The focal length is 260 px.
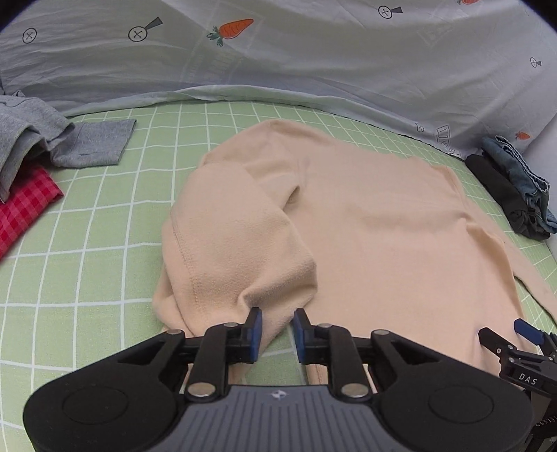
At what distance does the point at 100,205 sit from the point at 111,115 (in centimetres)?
19.1

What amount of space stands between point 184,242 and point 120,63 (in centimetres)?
32.8

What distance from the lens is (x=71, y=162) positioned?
0.20 m

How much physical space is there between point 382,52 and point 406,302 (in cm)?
43.2

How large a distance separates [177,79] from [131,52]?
0.09 metres

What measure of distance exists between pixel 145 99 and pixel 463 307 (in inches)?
18.92

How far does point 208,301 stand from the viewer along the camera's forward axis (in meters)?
0.14

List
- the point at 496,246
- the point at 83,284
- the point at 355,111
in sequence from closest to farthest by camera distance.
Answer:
the point at 83,284 → the point at 496,246 → the point at 355,111

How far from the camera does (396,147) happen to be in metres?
0.41

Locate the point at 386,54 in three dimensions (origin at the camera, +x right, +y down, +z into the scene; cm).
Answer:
(20.1, -35.9, 34.3)

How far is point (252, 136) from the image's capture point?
259 mm

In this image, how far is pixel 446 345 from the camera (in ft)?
0.61

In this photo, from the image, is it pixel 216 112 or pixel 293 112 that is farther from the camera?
pixel 293 112

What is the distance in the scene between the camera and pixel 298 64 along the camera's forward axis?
0.34 meters

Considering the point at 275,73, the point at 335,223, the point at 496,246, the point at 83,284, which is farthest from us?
the point at 275,73

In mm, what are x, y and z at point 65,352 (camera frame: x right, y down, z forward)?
(-135, 65, 117)

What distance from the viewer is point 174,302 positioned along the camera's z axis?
0.14 meters

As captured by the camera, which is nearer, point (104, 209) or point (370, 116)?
point (104, 209)

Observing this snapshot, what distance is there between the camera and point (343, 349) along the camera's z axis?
0.267 feet

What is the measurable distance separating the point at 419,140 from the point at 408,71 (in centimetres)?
17.0

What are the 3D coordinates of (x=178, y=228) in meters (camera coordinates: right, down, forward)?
(-0.060, -0.014, 0.152)

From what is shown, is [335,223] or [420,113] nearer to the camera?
[335,223]

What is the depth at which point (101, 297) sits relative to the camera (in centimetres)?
14.6
